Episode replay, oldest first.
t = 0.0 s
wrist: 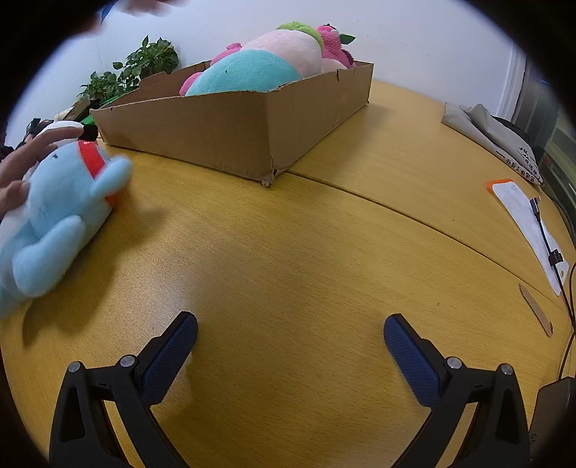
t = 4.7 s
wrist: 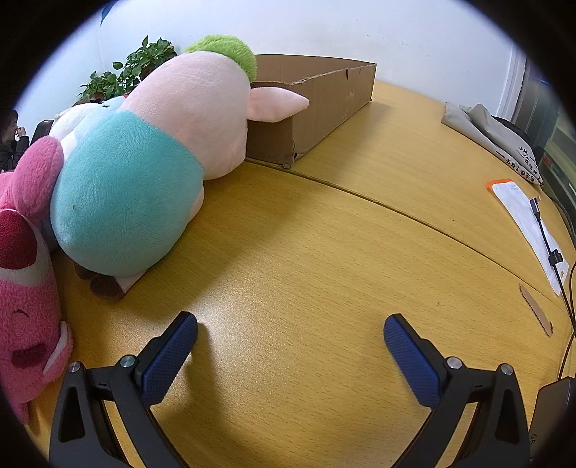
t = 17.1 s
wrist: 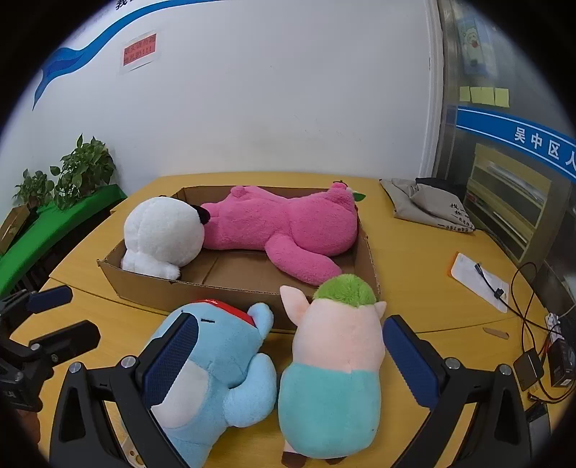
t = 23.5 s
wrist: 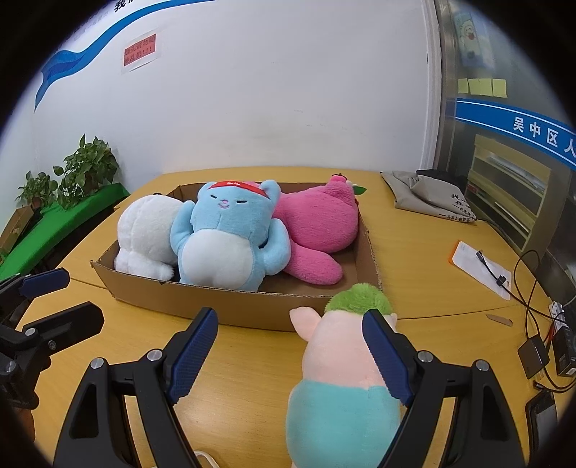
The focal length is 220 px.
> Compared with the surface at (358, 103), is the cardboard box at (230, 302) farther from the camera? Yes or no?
no
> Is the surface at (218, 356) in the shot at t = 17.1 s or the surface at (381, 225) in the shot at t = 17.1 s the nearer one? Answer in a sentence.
Looking at the surface at (218, 356) in the shot at t = 17.1 s and the surface at (381, 225) in the shot at t = 17.1 s, what sits nearer the lens is the surface at (218, 356) in the shot at t = 17.1 s.
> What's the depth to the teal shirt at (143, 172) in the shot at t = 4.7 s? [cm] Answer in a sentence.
The photo places the teal shirt at (143, 172) in the shot at t = 4.7 s at a depth of 8.6 cm.
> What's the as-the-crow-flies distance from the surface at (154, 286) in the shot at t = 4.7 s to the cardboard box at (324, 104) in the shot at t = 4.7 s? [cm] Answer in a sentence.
The surface at (154, 286) in the shot at t = 4.7 s and the cardboard box at (324, 104) in the shot at t = 4.7 s sit about 21.8 cm from each other.
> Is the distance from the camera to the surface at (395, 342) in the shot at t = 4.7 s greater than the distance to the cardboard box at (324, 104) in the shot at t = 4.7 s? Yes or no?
no
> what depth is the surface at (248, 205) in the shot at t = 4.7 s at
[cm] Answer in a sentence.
In camera coordinates, the surface at (248, 205) in the shot at t = 4.7 s has a depth of 16.4 cm.
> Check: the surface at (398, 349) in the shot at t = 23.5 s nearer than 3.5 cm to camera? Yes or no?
no
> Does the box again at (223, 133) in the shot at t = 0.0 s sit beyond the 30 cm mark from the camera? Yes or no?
no
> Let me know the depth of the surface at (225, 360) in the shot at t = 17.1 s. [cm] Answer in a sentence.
The distance between the lens and the surface at (225, 360) in the shot at t = 17.1 s is 18.0 cm.
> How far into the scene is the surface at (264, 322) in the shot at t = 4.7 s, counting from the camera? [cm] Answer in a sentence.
Looking through the camera, the surface at (264, 322) in the shot at t = 4.7 s is about 11.1 cm away.
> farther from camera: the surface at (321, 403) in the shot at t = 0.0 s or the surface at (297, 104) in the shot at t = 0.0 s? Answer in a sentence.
Of the surface at (321, 403) in the shot at t = 0.0 s and the surface at (297, 104) in the shot at t = 0.0 s, the camera is farther from the surface at (297, 104) in the shot at t = 0.0 s.
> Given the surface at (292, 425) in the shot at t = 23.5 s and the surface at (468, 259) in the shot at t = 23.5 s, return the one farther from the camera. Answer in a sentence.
Of the surface at (292, 425) in the shot at t = 23.5 s and the surface at (468, 259) in the shot at t = 23.5 s, the camera is farther from the surface at (468, 259) in the shot at t = 23.5 s.
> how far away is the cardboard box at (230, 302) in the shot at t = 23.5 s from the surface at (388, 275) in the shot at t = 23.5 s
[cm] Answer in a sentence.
The distance of the surface at (388, 275) in the shot at t = 23.5 s from the cardboard box at (230, 302) in the shot at t = 23.5 s is about 27.2 cm.
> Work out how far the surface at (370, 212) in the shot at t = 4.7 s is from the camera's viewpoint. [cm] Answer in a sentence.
Measured from the camera, the surface at (370, 212) in the shot at t = 4.7 s is 15.9 cm away.
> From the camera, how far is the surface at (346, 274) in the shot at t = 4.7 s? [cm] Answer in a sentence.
The distance between the lens and the surface at (346, 274) in the shot at t = 4.7 s is 12.9 cm.
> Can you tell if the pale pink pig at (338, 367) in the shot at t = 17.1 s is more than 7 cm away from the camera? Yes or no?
yes
